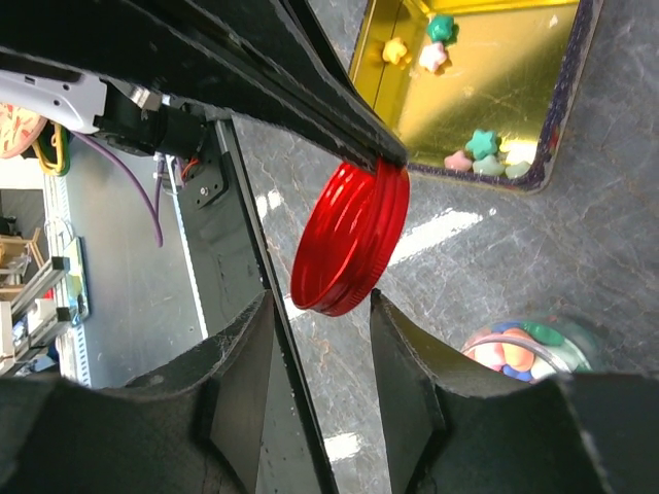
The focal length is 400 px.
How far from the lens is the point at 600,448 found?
33 mm

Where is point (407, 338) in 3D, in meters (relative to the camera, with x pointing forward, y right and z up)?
(0.104, 0.020, -0.023)

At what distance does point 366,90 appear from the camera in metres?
0.37

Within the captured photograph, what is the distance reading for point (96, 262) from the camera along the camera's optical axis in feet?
2.41

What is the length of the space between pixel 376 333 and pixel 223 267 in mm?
409

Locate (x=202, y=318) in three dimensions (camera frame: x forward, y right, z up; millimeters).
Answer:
(533, -166, -94)

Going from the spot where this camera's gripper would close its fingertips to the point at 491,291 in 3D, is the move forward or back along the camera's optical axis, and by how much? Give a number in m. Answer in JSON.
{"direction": "forward", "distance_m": 0.170}

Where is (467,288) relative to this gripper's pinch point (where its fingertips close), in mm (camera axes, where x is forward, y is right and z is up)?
(182, 117, -13)

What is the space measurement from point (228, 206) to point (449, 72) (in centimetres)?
30.6

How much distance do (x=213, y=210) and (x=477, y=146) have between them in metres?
0.35

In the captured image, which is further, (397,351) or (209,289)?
(209,289)

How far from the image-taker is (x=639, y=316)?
10.31 inches

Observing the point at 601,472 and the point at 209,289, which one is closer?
the point at 601,472

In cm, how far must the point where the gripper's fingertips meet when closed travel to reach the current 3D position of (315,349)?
28.5

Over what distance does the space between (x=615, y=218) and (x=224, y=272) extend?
0.41m

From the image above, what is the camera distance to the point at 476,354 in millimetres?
255

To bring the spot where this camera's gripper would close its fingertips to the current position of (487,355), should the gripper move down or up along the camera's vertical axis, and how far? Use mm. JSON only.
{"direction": "down", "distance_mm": 46}

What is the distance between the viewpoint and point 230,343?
9.9 cm

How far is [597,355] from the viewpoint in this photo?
27.2 cm

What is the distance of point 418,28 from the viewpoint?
0.37 m

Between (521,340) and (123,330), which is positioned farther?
(123,330)

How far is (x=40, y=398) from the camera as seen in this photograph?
1.29 inches

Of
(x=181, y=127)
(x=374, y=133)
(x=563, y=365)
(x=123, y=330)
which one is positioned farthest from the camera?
(x=123, y=330)

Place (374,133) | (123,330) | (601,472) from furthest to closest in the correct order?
(123,330), (374,133), (601,472)

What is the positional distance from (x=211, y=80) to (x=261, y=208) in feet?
1.27

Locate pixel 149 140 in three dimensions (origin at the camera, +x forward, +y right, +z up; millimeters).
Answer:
(477, -212, 128)

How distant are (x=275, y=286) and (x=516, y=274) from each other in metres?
0.26
